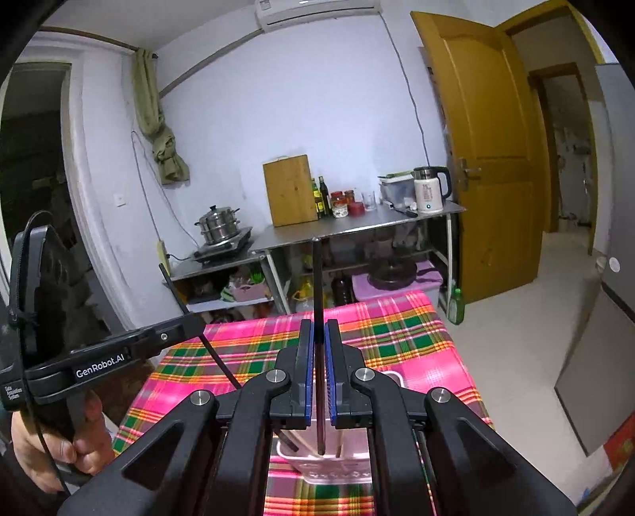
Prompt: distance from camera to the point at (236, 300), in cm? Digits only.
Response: 141

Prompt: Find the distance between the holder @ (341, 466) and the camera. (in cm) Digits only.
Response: 21

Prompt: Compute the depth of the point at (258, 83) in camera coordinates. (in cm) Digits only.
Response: 130

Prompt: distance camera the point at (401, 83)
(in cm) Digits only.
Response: 123

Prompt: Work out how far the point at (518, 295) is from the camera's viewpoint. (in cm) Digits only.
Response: 134

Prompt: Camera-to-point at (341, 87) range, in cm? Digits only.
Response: 129

